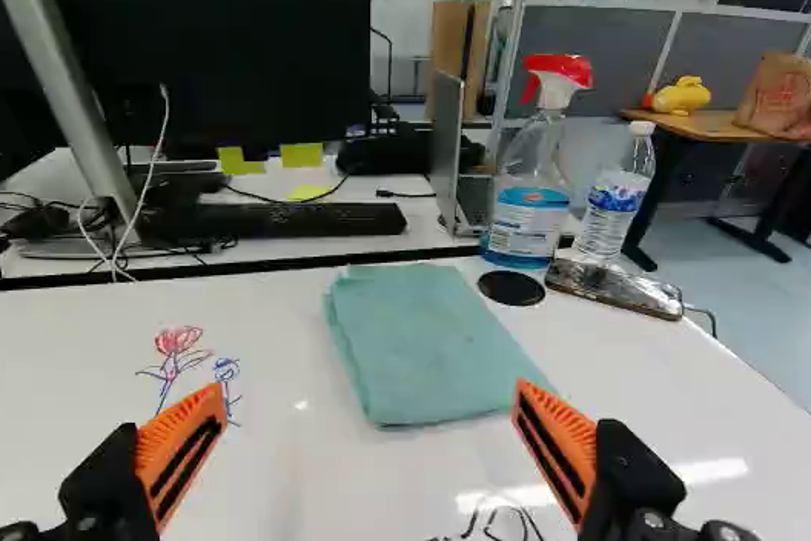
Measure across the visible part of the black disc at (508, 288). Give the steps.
Real span ≈ 8.8 cm
Opposite edges: (479, 288), (542, 288)
Apparent span = 542 − 479 = 63 px
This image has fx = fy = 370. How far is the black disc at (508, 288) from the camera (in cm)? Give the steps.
Distance from the camera = focal length × real span ÷ apparent span = 370 × 8.8 ÷ 63 = 51.7 cm
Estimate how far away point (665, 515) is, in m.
0.107
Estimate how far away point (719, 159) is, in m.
2.187
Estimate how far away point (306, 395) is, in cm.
36.4
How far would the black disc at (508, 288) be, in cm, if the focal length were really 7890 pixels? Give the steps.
Distance from the camera = focal length × real span ÷ apparent span = 7890 × 8.8 ÷ 63 = 1102.1 cm
